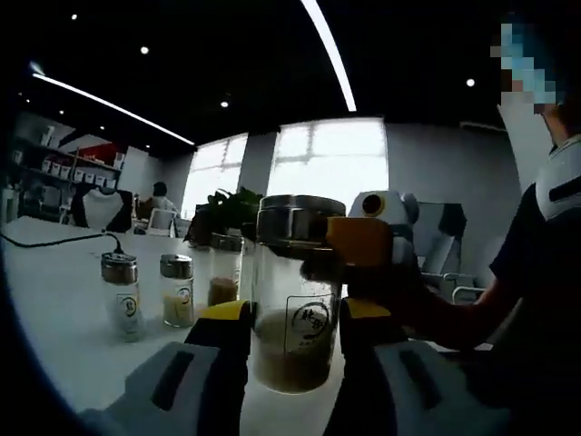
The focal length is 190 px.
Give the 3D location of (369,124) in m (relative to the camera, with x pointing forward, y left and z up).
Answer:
(2.380, -1.047, 1.327)

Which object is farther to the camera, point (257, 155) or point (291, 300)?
point (257, 155)

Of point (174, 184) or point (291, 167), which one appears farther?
point (174, 184)

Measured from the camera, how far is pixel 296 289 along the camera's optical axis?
0.292 feet

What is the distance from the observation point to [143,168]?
3681 millimetres

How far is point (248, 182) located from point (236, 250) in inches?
113.72

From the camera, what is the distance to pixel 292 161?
2.79 meters

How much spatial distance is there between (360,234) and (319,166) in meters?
2.64

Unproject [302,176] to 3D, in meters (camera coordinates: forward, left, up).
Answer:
(2.688, -0.081, 0.579)

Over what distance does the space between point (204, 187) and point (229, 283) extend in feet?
12.37

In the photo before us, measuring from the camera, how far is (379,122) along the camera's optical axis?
7.625 feet

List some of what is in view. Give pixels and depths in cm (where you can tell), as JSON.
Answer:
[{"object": "plant", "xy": [227, 211], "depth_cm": 96.8}, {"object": "seasoning bottle", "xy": [295, 319], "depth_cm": 8.7}, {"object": "black cable", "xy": [64, 241]}, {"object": "steel lid", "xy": [295, 218], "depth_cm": 9.3}, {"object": "white table", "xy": [64, 319]}]

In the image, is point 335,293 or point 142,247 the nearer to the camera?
point 335,293

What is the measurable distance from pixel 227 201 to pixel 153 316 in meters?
0.85

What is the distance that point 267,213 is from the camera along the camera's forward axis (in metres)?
0.10

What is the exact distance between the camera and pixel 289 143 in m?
2.87

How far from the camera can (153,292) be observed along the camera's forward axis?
24.3 cm

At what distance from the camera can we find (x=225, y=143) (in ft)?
11.43
